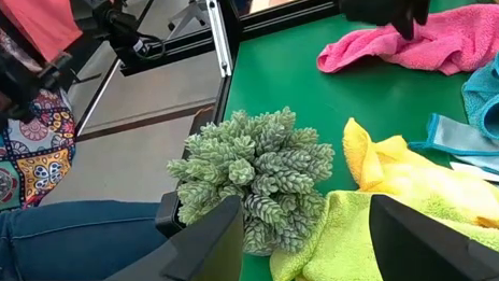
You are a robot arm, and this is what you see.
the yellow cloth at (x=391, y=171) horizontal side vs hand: right
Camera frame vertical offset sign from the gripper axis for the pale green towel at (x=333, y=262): down
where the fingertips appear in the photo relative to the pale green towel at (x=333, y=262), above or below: above
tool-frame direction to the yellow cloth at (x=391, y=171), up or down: down
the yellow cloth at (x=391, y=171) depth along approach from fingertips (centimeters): 22.1
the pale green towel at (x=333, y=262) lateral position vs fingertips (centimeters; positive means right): +4.3
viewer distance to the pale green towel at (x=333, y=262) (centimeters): 30.0
